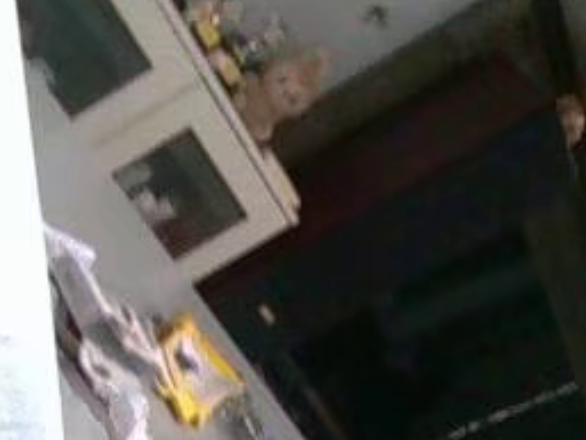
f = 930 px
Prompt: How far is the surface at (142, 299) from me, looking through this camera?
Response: approx. 35.4 in

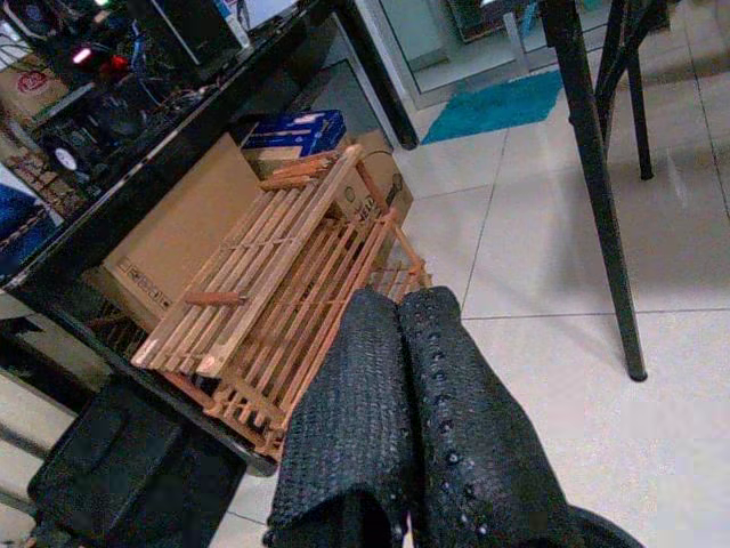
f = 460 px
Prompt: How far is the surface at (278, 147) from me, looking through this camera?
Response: approx. 50.1 in

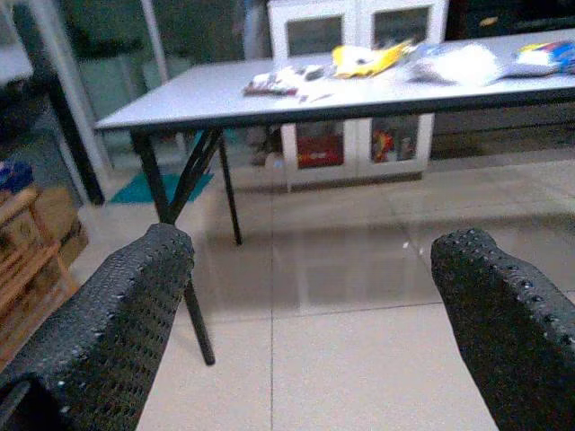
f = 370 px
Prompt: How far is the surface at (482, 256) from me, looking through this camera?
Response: approx. 3.1 in

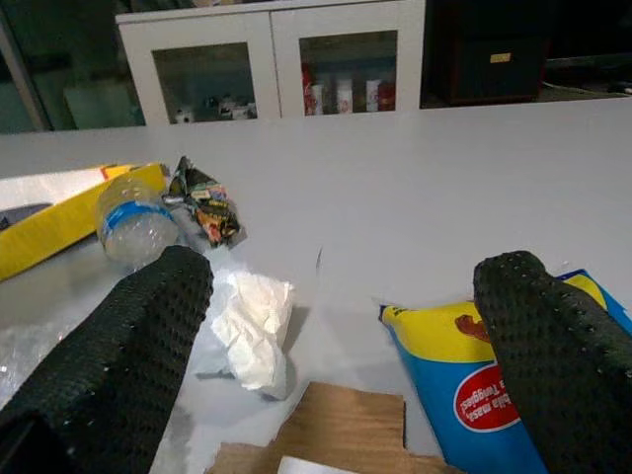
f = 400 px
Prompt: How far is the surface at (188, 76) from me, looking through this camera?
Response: approx. 39.3 in

